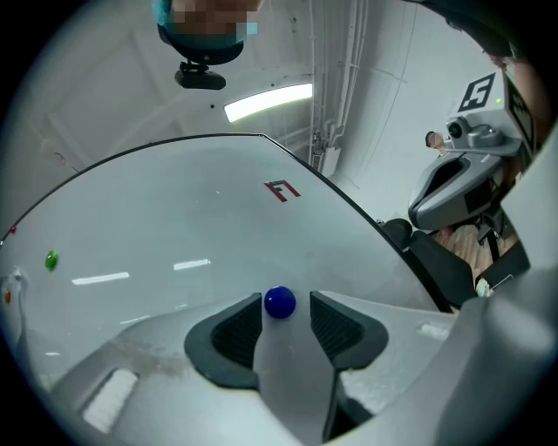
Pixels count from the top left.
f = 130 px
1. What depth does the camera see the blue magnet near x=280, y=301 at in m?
0.106
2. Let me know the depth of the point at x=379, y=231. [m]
0.238
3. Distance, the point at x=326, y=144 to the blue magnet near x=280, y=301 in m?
3.337
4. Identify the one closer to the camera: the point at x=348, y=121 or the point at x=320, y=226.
point at x=320, y=226
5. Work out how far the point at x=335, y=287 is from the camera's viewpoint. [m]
0.141
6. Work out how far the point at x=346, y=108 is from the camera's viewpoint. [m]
1.813
